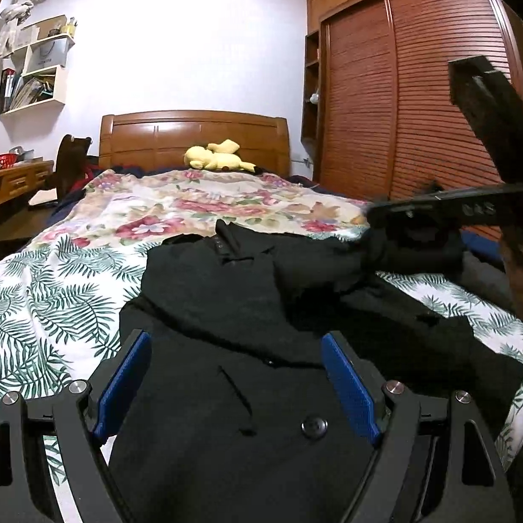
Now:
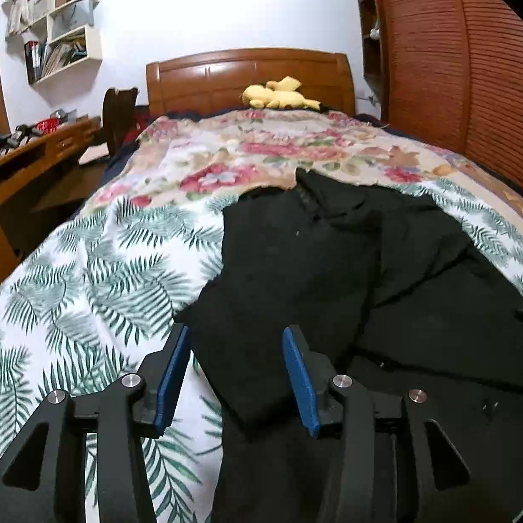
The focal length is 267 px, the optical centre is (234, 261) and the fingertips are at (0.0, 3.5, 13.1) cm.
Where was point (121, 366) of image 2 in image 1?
[50, 356]
